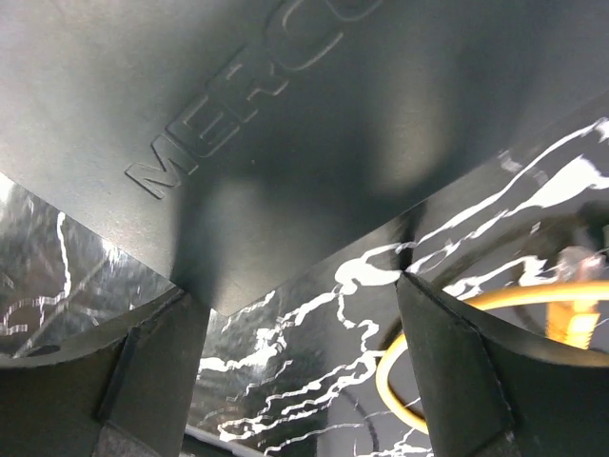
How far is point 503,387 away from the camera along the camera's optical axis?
69 millimetres

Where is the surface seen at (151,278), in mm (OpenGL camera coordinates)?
(-65, -19, -155)

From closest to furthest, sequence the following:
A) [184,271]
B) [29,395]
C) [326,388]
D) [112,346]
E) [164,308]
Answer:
[29,395]
[112,346]
[164,308]
[184,271]
[326,388]

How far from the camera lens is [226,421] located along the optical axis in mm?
242

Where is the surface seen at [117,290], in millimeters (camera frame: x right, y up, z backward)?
(-83, -25, -161)

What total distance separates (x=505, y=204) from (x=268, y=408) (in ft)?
0.597

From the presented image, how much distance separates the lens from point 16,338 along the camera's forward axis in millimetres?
188

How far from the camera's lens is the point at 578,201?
0.123 m

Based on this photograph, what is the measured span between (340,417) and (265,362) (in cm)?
7.6

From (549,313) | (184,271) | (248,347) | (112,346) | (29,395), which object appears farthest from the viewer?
(248,347)

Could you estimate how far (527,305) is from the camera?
15.8cm

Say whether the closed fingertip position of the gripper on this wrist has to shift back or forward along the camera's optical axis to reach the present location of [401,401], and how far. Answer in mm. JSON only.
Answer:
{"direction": "forward", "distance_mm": 67}

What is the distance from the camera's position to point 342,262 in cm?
14.5

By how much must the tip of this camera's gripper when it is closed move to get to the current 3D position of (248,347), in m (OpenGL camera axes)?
(-0.028, -0.038, -0.036)

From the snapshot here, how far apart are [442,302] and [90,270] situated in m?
0.137

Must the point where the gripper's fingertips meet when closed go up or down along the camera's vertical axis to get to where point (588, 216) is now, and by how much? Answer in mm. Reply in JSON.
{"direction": "up", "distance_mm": 25}

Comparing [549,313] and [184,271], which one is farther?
[549,313]

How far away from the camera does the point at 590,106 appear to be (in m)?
0.103

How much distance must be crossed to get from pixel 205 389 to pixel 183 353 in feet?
0.382

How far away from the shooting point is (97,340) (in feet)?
0.268

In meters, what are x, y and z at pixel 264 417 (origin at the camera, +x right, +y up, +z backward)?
(-0.028, -0.118, -0.237)

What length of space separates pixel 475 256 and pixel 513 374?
0.267 feet

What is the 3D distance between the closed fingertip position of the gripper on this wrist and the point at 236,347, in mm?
63

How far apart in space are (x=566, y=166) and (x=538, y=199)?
0.013 m

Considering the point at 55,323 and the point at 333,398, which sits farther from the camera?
the point at 333,398

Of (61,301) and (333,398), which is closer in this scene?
(61,301)

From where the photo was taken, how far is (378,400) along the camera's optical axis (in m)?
0.217
